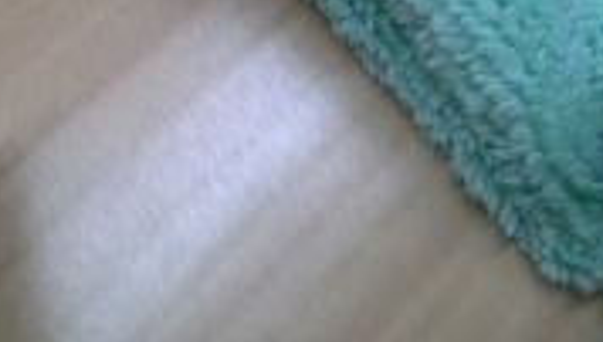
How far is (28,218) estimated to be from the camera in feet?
0.332

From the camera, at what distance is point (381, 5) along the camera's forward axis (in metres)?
0.096

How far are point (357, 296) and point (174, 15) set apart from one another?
5.0 cm

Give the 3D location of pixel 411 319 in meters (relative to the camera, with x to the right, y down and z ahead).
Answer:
(0.014, 0.020, 0.102)

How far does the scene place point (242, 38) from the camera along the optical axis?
4.42 inches

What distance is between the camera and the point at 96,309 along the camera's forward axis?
9.9 cm

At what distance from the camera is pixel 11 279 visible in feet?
0.324

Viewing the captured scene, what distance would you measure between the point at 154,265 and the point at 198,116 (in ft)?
0.074

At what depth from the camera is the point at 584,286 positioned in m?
0.101

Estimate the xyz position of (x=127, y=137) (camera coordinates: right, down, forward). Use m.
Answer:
(-0.026, -0.005, 0.106)

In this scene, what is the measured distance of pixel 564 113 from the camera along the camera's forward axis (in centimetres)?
9.0

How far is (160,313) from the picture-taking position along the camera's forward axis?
0.099 m

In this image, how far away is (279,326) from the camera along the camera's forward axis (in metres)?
0.100

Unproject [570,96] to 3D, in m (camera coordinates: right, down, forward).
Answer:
(0.032, -0.009, 0.090)

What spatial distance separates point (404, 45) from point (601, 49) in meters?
0.023

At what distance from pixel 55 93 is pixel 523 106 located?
6.6 centimetres

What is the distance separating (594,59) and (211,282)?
5.6 centimetres

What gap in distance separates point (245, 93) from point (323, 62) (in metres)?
0.013
